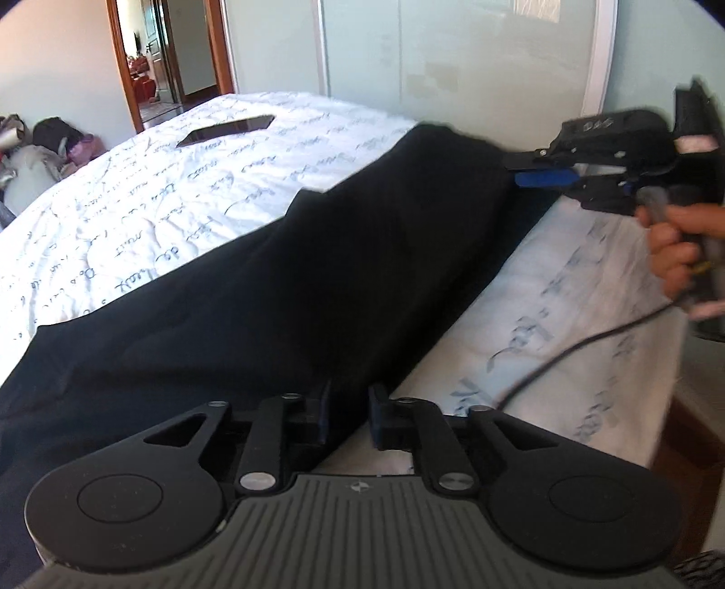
[request] Q: distance between the point at <499, 497> and the point at <80, 229>? [metres]
[reply] 0.484 m
[request] What's the z-distance of the point at <294, 72> from the camera? [metres]
[reply] 0.952 m
[request] From this vantage point, how far off is the point at <384, 303>? [metres]
[reply] 0.202 m
[request] Judging from the image, how far is the point at <188, 70> from the point at <294, 72>? [metres]
[reply] 3.214 m
